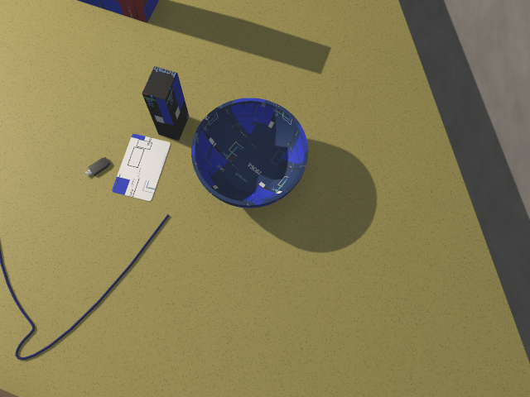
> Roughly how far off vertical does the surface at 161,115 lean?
About 0 deg
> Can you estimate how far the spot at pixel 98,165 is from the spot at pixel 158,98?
About 6 in
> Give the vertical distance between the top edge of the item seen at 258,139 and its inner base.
About 2 in
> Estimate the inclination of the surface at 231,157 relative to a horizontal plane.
About 0 deg
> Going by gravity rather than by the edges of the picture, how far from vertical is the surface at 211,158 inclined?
About 43 deg
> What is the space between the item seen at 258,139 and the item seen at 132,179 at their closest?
About 2 in
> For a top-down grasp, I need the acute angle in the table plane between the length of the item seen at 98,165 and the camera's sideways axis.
About 37 deg
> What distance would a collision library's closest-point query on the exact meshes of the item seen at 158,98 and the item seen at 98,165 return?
About 3 in
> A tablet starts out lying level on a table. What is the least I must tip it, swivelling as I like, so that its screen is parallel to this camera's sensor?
About 19 deg
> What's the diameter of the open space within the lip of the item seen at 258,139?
About 5 in
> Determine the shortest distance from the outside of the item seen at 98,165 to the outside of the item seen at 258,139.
About 5 in
